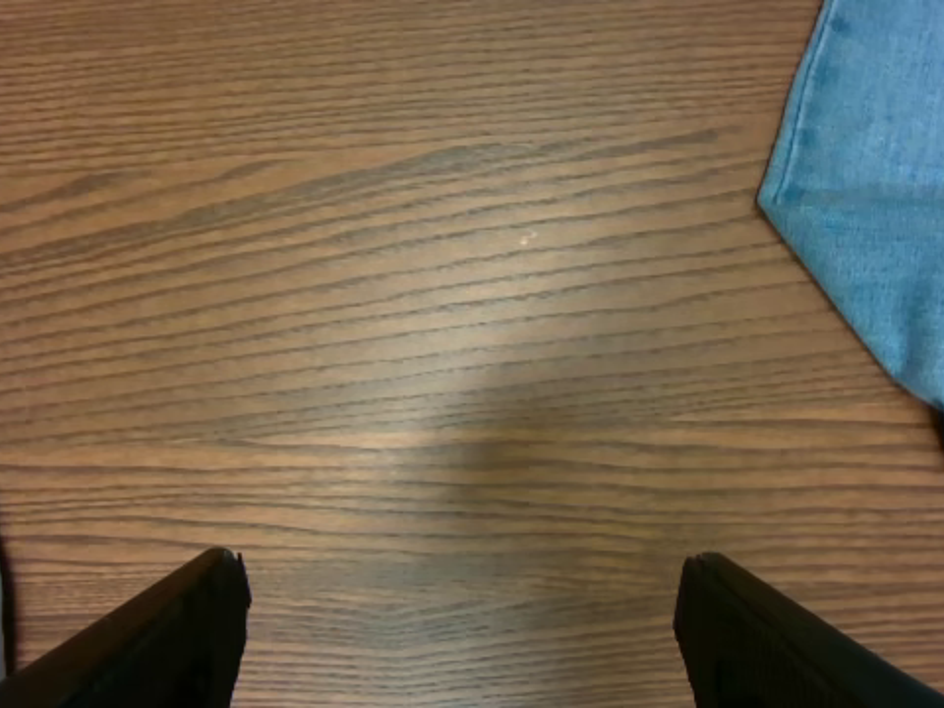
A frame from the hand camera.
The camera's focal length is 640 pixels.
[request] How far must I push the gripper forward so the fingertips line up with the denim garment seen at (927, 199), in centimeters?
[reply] 18.4 centimeters
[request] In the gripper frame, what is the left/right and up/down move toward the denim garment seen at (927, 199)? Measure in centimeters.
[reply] 18.5 centimeters to the right, 2.2 centimeters up
